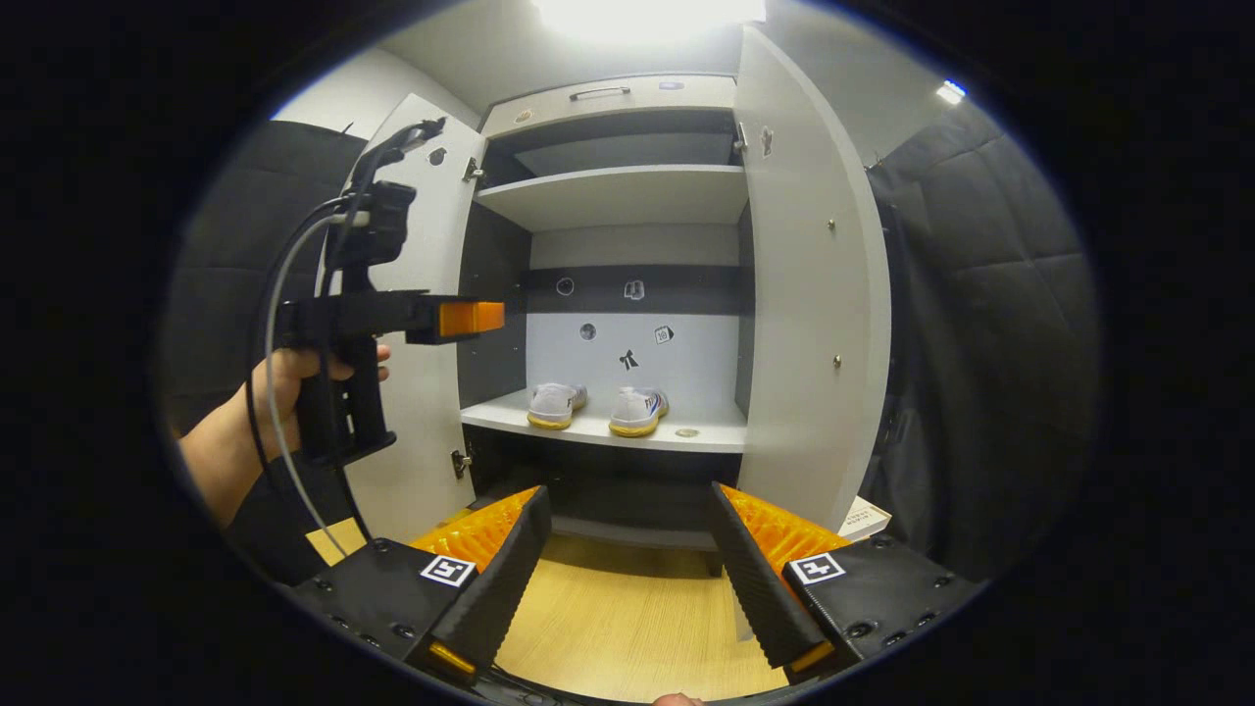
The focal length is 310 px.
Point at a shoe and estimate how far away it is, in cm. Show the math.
Pixel: (555, 398)
Edges: (529, 404), (579, 408)
Apparent size = √((579 − 529)² + (408 − 404)²) = 50 px
Actual size ≈ 7.4 cm
Distance = focal length × actual size / apparent size = 310 × 7.4 / 50 = 45.9 cm
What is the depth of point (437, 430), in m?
0.420
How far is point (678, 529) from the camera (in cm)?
43.5
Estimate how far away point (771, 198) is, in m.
0.272
